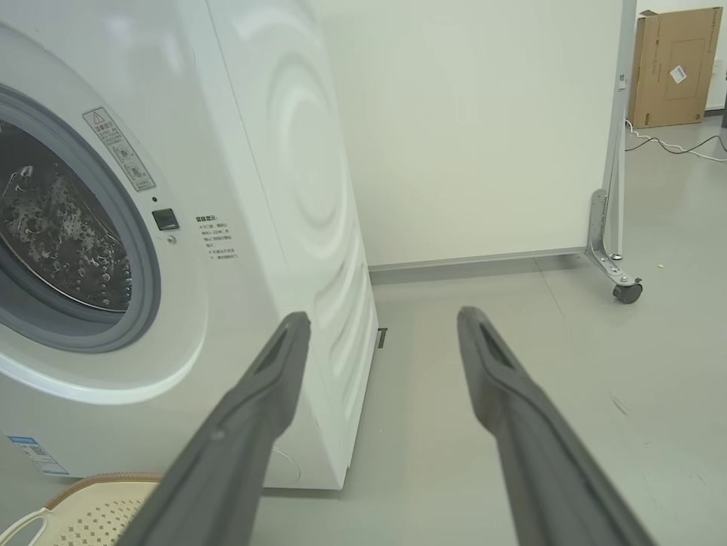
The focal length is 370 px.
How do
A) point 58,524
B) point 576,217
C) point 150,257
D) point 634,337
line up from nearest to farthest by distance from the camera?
point 150,257
point 58,524
point 634,337
point 576,217

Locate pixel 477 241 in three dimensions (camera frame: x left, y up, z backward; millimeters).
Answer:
(-312, 85, -1006)

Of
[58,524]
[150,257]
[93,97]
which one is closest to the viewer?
[93,97]

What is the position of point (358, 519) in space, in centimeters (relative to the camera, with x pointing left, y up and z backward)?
(0.7, -35.8, -54.1)

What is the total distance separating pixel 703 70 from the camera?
2186 millimetres

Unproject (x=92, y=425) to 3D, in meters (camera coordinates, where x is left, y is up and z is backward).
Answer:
(0.401, -0.227, -0.568)

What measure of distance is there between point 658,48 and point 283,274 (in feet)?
9.622

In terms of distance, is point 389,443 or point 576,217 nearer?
point 389,443

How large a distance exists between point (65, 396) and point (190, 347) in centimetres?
24.1

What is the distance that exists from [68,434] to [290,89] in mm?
614

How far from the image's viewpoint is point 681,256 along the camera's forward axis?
38.17 inches

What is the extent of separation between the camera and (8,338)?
0.525m

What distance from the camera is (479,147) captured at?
0.889 m

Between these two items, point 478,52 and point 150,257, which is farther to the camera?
point 478,52

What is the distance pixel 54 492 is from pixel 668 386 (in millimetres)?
1119

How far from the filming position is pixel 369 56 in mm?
826

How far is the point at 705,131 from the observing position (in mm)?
2025

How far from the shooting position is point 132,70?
0.304 m

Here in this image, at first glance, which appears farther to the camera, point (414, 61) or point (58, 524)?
point (414, 61)

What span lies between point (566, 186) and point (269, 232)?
2.666 ft

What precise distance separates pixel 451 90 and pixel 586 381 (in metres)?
0.676

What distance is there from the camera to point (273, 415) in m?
0.087

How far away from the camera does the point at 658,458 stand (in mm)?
524
